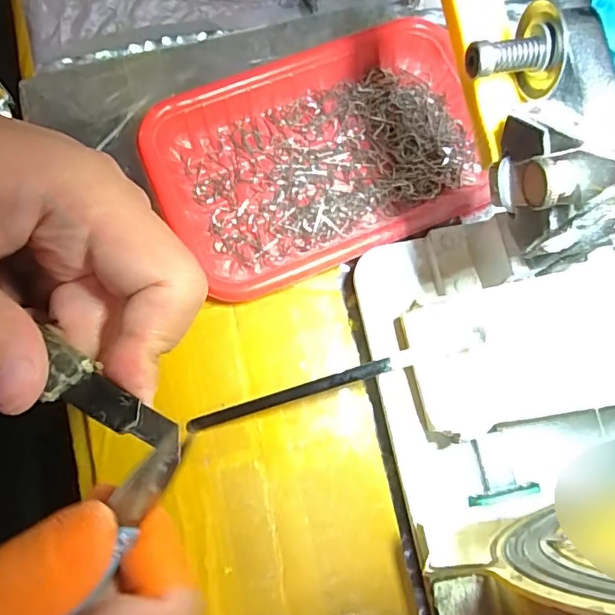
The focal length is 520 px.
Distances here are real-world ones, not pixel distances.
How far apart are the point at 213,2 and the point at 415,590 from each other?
1.044 feet

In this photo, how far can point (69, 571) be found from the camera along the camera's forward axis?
0.422 ft

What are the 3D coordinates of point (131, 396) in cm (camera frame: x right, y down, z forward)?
(-5.0, 2.5, 14.8)

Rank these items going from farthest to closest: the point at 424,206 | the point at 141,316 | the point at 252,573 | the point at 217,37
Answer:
the point at 217,37 → the point at 424,206 → the point at 252,573 → the point at 141,316

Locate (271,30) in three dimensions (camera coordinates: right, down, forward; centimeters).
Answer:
(-2.0, -15.1, 28.6)

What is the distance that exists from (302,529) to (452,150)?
0.194 meters

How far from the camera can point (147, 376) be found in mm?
149

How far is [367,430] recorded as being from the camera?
9.23 inches

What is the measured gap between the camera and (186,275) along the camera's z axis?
150mm

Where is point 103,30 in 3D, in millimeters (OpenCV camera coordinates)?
(-113, -152, 288)

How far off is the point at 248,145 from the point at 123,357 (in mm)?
153

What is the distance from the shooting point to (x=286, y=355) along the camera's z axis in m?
0.239

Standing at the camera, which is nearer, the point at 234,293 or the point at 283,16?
the point at 234,293

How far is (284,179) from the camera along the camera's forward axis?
259 mm

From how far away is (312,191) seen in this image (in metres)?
0.259

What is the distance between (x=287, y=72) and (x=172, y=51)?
0.228 feet

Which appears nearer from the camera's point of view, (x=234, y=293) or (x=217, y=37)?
(x=234, y=293)

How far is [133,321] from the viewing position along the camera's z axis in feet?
0.483

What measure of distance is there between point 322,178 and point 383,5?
0.114 m

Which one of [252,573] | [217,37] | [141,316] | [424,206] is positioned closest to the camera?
[141,316]

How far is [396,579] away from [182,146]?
22.4cm

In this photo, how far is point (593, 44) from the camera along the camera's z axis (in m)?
0.130

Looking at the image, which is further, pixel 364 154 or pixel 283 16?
pixel 283 16
